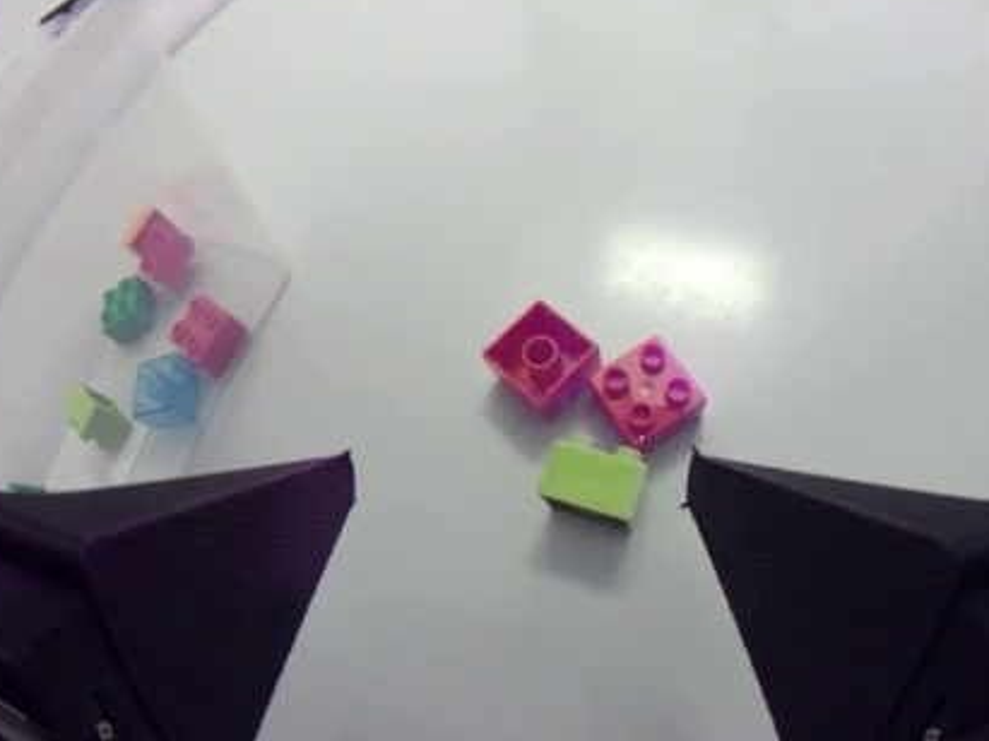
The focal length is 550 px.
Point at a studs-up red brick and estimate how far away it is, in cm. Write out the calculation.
Location: (646, 390)
Edges: (623, 355), (672, 432)
Apparent size = √((672 - 623)² + (432 - 355)²) = 91 px
True size ≈ 3.3 cm
Depth = focal length × true size / apparent size = 550 × 3.3 / 91 = 19.9 cm
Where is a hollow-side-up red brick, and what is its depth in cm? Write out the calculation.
Location: (540, 357)
Edges: (510, 325), (578, 393)
Apparent size = √((578 - 510)² + (393 - 325)²) = 96 px
True size ≈ 3.7 cm
Depth = focal length × true size / apparent size = 550 × 3.7 / 96 = 21.2 cm
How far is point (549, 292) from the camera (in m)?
0.239
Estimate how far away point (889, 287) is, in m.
0.205
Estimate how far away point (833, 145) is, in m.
0.247
